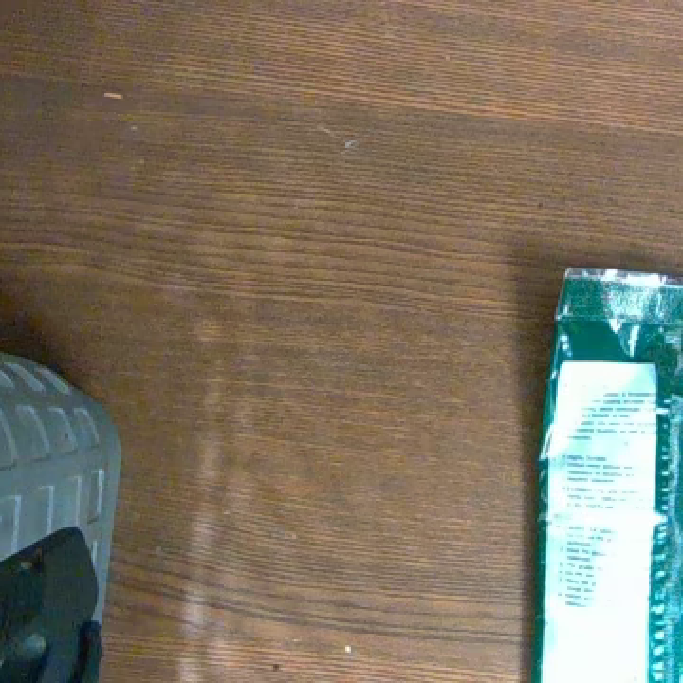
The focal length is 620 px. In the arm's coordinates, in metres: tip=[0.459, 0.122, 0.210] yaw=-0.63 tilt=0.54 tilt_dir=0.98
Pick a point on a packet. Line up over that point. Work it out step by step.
Packet: at (678, 429)
Where the gripper would land: (413, 447)
Offset right in the image ~ 0.128 m
Offset up in the image ~ 0.011 m
Image right, in the arm's axes = (cos(yaw), sin(yaw)) = (cos(-0.63), sin(-0.63)) = (0.808, -0.589)
Image up, in the arm's axes = (-sin(yaw), cos(yaw)) = (0.589, 0.808)
Move = offset right * image right + offset up * image up = 0.128 * (0.808, -0.589) + 0.011 * (0.589, 0.808) = (0.110, -0.067) m
Goal = tip + move = (0.459, 0.122) + (0.110, -0.067) = (0.569, 0.055) m
Length of the move = sqrt(0.110**2 + (-0.067)**2) = 0.129 m
Lined up to begin with (within 0.02 m)? 0.129 >= 0.02, so no
